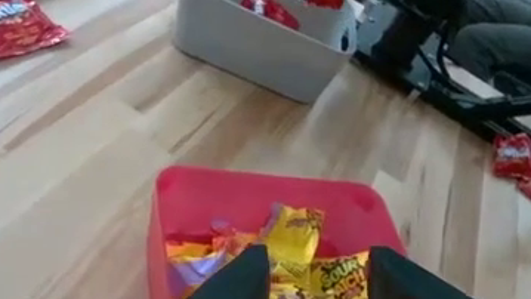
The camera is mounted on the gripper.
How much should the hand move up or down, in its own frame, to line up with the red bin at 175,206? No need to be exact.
Down 7 centimeters
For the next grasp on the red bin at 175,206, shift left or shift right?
Left
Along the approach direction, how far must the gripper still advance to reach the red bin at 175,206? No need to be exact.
Roughly 22 centimeters
